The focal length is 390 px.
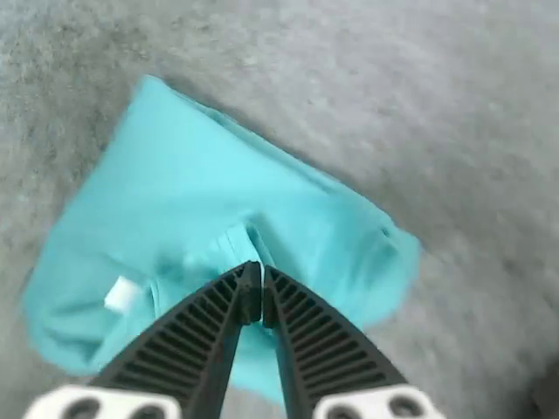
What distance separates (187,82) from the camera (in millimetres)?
228

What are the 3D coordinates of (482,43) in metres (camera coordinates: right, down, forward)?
(0.114, -0.097, 0.231)

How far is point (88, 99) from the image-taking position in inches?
8.95

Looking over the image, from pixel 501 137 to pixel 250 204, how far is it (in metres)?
0.15

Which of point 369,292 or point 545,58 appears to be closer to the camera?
point 369,292

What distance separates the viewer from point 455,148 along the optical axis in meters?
0.23

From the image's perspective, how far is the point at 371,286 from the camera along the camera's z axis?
8.05 inches

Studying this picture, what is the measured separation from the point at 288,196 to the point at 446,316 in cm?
11.8

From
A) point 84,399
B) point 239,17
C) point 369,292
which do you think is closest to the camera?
point 84,399

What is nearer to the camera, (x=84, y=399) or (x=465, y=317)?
(x=84, y=399)

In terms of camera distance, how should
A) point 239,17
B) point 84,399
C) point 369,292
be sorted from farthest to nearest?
point 239,17
point 369,292
point 84,399

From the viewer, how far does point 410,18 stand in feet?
0.76

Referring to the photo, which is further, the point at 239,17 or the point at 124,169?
the point at 239,17

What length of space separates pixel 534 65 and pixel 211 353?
0.24m

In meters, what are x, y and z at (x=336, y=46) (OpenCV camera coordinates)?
(0.028, -0.095, 0.230)

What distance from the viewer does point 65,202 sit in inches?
8.94

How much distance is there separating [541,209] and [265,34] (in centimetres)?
19.0

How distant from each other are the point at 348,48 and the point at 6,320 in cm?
25.3

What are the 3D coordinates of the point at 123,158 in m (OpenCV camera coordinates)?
(-0.086, -0.027, 0.206)

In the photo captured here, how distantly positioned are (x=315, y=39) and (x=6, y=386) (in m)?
0.27

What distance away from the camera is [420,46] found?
0.23 m

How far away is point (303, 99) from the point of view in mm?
229

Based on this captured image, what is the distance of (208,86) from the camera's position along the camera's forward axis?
0.23 m
